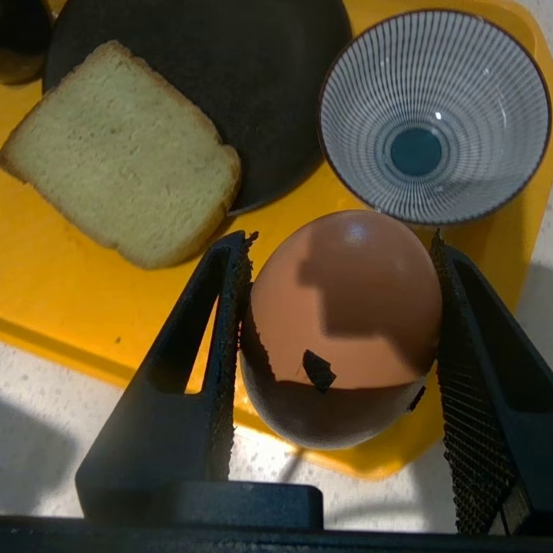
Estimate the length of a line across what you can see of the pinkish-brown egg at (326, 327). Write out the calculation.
True span: about 4.1 cm
Opposite edges: (245, 318), (438, 341)
Span in pixels = sqrt((438 - 245)^2 + (341 - 318)^2) = 194 px
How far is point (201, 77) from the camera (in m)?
0.31
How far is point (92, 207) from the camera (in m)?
0.29
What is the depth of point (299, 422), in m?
0.11
